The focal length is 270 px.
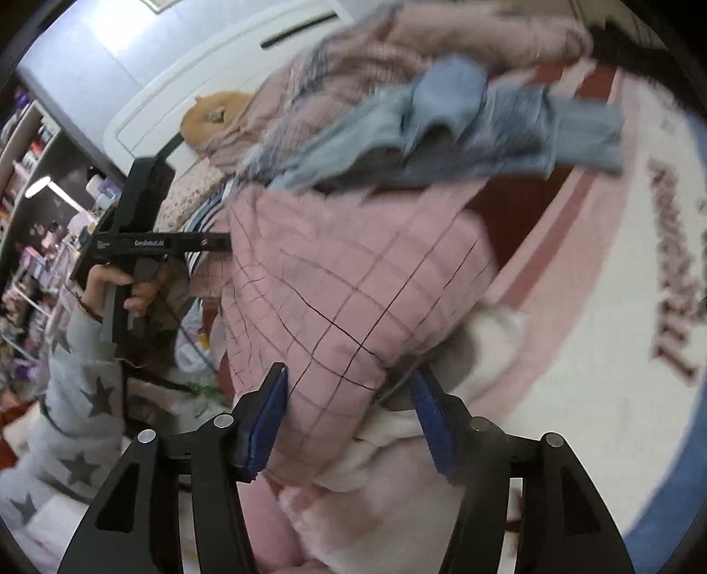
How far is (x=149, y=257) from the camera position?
215 millimetres

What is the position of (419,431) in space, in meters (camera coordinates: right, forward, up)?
(0.043, 0.148, -0.079)

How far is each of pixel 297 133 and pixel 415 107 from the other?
1.079 feet

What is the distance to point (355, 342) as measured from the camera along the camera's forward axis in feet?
0.36

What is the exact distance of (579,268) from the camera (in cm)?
15.6

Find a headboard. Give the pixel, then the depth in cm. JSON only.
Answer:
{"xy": [212, 88], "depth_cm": 85.3}

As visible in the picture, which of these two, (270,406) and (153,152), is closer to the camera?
(270,406)

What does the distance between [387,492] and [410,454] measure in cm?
3.2

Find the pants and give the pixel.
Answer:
[345,287]

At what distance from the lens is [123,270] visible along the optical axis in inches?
7.83

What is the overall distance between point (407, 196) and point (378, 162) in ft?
0.20

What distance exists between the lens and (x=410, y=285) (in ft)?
0.36

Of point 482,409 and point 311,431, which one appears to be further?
point 482,409

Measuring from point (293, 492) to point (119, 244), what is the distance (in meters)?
0.27

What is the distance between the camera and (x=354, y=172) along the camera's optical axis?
335 millimetres

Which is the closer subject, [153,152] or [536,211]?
[536,211]

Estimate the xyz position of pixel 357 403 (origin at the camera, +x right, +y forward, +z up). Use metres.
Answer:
(0.004, 0.112, -0.044)

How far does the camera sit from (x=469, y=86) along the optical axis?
240 millimetres

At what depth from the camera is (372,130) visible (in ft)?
0.96
